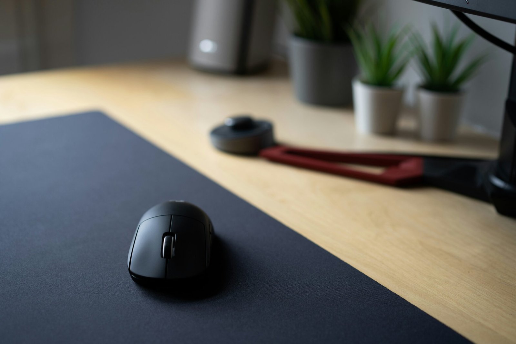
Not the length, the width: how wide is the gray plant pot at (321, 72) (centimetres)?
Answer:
About 13.0 centimetres.
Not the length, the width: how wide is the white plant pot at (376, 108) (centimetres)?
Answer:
About 7.5 centimetres.
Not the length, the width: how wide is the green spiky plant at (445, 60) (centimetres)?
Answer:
About 9.8 centimetres.
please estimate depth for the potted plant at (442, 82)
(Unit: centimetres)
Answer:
The depth is 110.6 centimetres.
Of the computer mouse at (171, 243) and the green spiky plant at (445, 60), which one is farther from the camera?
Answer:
The green spiky plant is the more distant one.
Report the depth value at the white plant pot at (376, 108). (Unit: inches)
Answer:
Around 44.2 inches.
